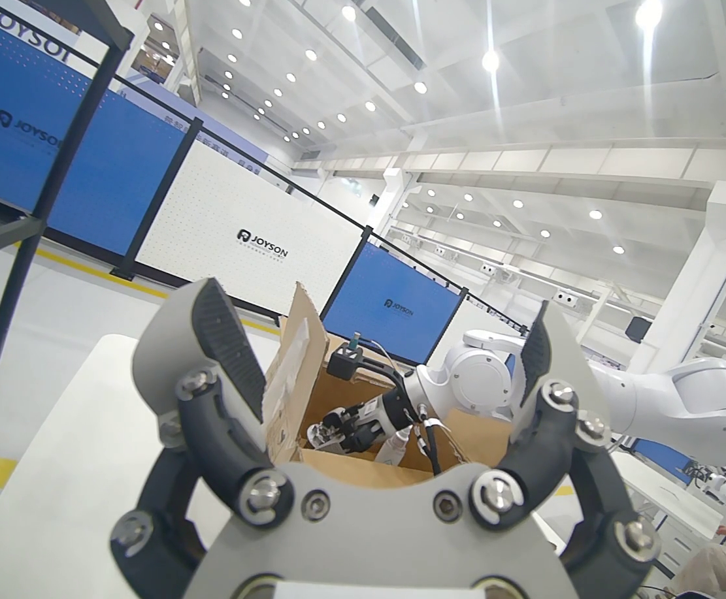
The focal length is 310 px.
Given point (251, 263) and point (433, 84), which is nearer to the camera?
point (251, 263)

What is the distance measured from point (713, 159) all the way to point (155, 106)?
848.1 cm

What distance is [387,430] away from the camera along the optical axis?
16.58 inches

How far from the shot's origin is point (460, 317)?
12.083 ft

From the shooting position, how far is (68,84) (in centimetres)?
170.4

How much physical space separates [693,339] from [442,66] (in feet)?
23.685

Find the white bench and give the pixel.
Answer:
(41, 463)

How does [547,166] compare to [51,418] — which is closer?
[51,418]

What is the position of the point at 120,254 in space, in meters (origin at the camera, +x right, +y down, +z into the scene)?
(-1.657, -0.307, 2.158)

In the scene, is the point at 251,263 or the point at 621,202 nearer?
the point at 251,263

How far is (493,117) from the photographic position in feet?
21.966

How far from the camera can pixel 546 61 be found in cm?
539.5

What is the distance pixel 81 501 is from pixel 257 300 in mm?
2400

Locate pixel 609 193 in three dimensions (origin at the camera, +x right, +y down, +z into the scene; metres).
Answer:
(5.219, -2.256, 6.064)

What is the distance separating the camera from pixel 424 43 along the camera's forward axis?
237.40 inches

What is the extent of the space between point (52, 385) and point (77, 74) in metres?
1.794

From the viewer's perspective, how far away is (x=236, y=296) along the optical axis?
8.422 ft

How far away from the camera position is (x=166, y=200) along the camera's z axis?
2.146 m
